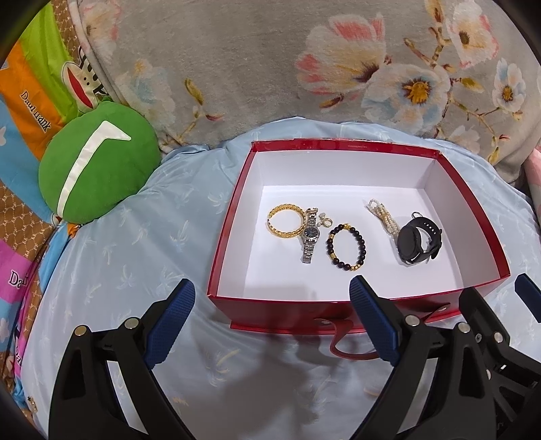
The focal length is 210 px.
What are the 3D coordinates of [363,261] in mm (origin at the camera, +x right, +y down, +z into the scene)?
(119, 54, 244)

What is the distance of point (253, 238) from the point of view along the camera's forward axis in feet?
0.964

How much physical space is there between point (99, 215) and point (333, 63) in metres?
0.608

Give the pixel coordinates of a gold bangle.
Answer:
(286, 220)

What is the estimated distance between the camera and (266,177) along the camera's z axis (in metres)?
0.354

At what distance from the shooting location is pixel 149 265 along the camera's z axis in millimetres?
278

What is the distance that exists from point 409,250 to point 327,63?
1.126 ft

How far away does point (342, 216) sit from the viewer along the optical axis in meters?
0.303

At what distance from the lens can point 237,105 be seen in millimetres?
397

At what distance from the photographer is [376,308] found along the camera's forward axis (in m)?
0.075

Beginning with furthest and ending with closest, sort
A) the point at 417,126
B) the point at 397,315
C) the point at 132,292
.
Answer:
the point at 417,126 > the point at 132,292 > the point at 397,315

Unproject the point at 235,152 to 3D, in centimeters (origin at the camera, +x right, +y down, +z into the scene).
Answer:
(-7.4, -14.1, 41.6)

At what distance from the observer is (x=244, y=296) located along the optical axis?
23.8cm

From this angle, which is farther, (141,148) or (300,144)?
(141,148)

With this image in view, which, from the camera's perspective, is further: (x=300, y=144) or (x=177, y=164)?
(x=177, y=164)

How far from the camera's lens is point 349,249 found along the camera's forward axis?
0.863ft

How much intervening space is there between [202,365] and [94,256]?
313 millimetres

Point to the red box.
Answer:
(473, 203)

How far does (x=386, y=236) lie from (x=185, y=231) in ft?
1.024
